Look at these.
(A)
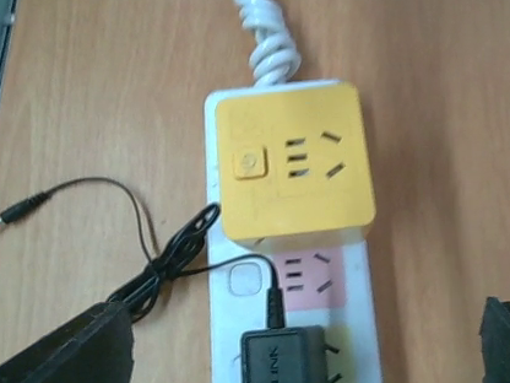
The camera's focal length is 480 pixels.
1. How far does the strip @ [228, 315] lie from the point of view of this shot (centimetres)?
23.7 centimetres
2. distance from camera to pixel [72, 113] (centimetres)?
31.0 centimetres
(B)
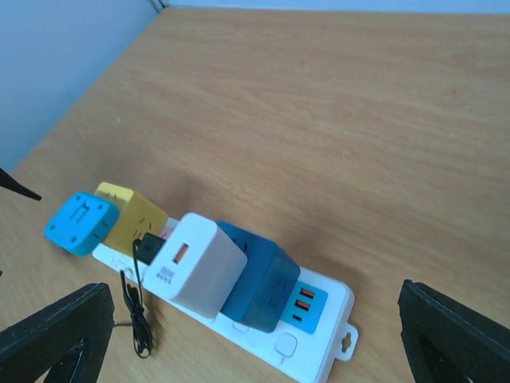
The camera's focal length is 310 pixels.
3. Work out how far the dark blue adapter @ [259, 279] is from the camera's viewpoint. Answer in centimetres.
20.8 centimetres
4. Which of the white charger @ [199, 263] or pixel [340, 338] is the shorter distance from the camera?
the white charger @ [199, 263]
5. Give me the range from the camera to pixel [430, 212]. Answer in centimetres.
27.1 centimetres
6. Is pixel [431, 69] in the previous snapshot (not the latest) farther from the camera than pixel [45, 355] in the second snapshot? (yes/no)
yes
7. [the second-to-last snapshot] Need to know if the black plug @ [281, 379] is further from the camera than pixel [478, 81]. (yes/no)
no
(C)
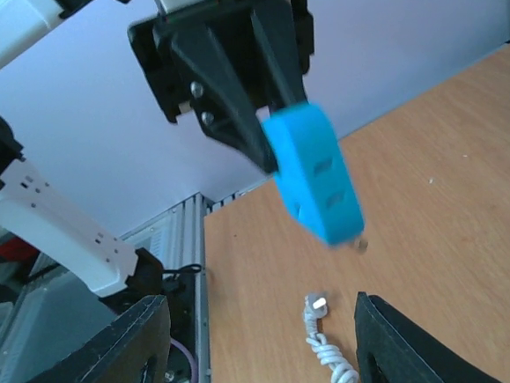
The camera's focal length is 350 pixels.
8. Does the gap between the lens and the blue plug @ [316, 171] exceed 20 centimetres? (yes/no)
no
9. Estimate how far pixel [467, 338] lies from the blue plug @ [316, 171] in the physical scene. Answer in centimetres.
33.5 centimetres
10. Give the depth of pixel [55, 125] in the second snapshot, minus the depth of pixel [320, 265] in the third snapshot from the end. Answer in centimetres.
44.4 centimetres
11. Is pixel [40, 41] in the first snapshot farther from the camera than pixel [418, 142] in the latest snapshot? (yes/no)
no
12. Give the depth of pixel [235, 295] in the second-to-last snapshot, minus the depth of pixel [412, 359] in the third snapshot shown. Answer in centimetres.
14.8 centimetres
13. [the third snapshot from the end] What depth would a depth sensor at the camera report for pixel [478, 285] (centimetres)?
24.9 centimetres
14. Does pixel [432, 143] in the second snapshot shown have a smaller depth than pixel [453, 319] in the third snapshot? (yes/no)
yes
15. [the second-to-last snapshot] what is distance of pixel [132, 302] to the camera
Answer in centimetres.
32.6 centimetres
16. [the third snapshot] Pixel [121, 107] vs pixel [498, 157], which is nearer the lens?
pixel [498, 157]
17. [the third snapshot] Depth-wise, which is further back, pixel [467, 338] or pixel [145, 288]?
pixel [145, 288]
